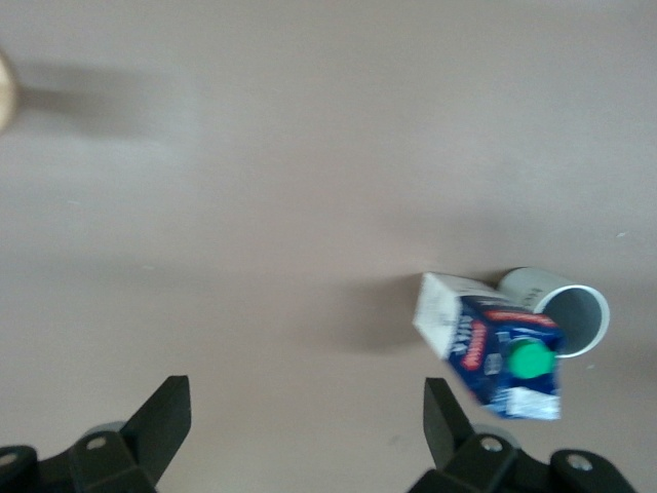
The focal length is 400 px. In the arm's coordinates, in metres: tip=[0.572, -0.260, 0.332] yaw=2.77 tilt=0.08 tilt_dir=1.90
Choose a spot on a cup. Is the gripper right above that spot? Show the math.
Cup: pixel (578, 308)
Spot straight below the gripper: (309, 261)
Gap right in the picture ~ 0.314 m
Gap up in the picture ~ -0.056 m
Picture right, in the arm's axes = (cos(yaw), sin(yaw)) = (cos(2.77), sin(2.77)) = (-0.932, 0.363)
Picture up, in the arm's axes = (-sin(yaw), cos(yaw)) = (-0.363, -0.932)
Move = gap right * picture right + gap up * picture up = 0.314 * (-0.932, 0.363) + (-0.056) * (-0.363, -0.932) = (-0.272, 0.166) m
Target = tip + move = (0.572, -0.260) + (-0.272, 0.166) = (0.300, -0.094) m
Length of the move = sqrt((-0.272)**2 + 0.166**2) = 0.319 m
Lined up (within 0.02 m)? 0.319 >= 0.02, so no
